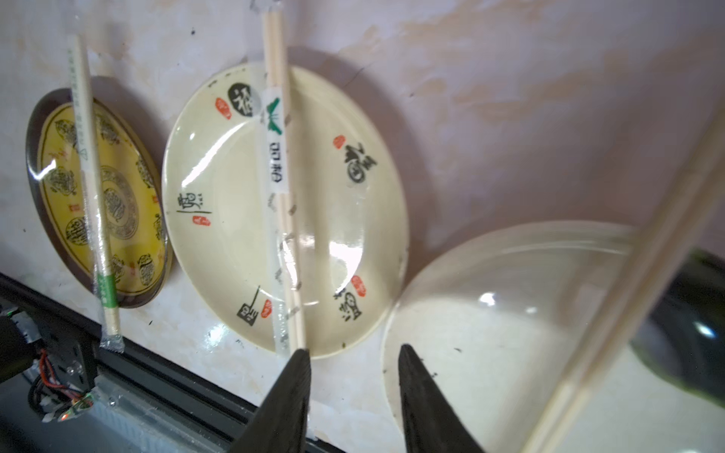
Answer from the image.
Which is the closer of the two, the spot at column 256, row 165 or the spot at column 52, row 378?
the spot at column 256, row 165
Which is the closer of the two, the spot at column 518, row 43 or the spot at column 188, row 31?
the spot at column 518, row 43
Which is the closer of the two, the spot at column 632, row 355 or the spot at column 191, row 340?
the spot at column 632, row 355
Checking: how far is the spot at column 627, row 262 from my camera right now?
9 cm
